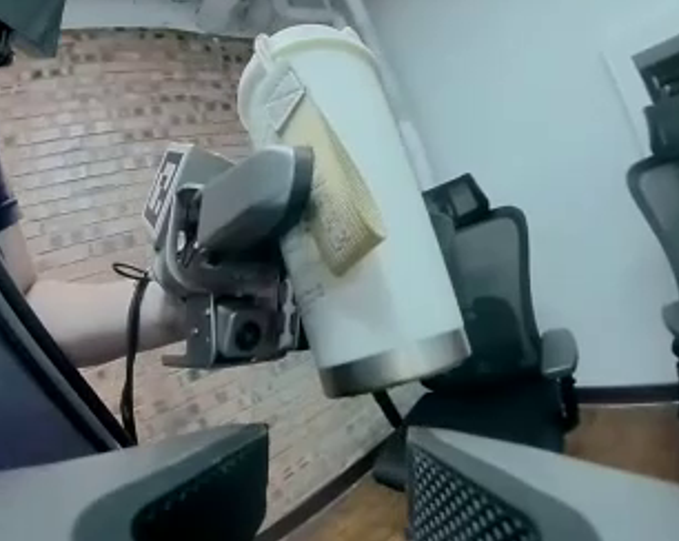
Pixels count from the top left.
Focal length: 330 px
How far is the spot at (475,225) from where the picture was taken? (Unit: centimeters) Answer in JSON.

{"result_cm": 105.0}

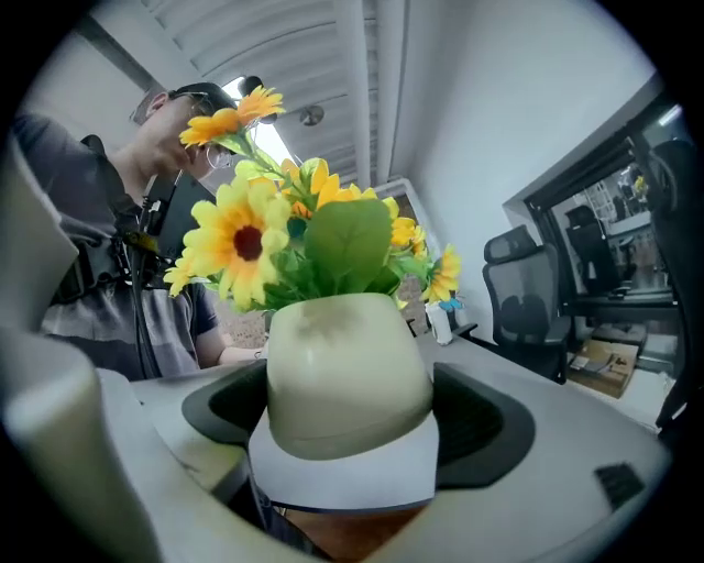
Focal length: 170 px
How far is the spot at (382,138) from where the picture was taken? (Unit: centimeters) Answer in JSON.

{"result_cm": 127.3}

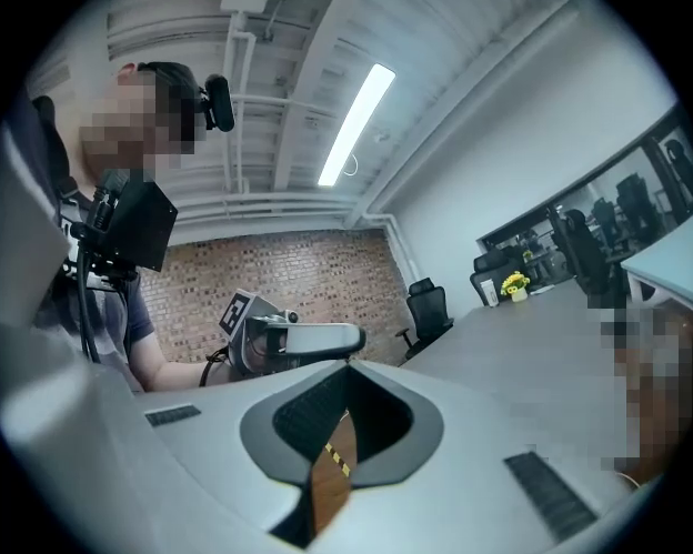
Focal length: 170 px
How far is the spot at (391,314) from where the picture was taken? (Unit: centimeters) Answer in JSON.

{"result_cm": 246.5}

